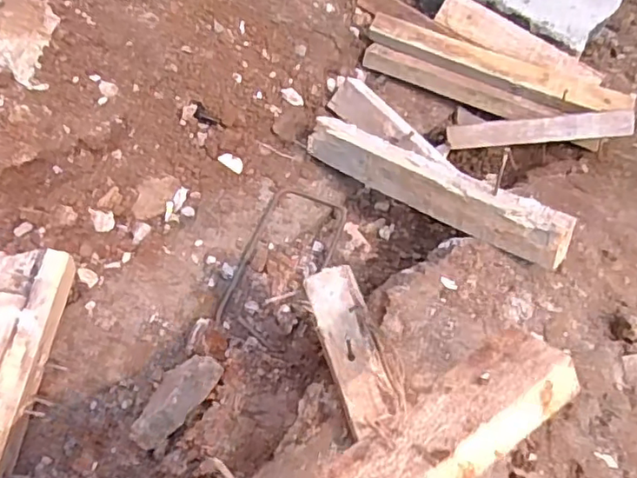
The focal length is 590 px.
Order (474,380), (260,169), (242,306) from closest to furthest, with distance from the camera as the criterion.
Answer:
(474,380) → (242,306) → (260,169)

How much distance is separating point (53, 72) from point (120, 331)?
368 mm

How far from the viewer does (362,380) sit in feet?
1.84

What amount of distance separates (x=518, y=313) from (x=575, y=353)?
7.1 cm

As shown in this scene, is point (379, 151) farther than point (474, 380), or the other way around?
point (379, 151)

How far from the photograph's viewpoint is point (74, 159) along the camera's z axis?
2.579 feet

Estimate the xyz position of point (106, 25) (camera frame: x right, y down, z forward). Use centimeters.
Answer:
(-31.4, -31.6, 85.8)

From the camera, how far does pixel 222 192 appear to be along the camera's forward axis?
879 millimetres

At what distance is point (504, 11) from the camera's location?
3.237 ft

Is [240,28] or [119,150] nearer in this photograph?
[119,150]

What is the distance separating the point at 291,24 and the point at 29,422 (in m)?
0.71

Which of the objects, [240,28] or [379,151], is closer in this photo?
[379,151]

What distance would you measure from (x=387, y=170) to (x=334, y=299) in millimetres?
265

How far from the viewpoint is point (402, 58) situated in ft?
3.21

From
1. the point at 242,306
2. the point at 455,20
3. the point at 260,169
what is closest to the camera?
the point at 242,306

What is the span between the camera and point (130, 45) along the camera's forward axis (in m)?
0.85

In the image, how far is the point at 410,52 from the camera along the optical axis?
38.33 inches

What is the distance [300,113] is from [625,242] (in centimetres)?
49.5

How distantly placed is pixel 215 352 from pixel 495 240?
37.0cm

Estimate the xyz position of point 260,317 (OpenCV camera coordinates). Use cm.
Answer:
(-7.7, 10.4, 77.8)

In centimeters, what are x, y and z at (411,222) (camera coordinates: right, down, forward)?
(13.6, -2.4, 87.8)

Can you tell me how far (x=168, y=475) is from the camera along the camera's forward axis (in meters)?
0.63

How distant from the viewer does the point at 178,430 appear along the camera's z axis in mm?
656
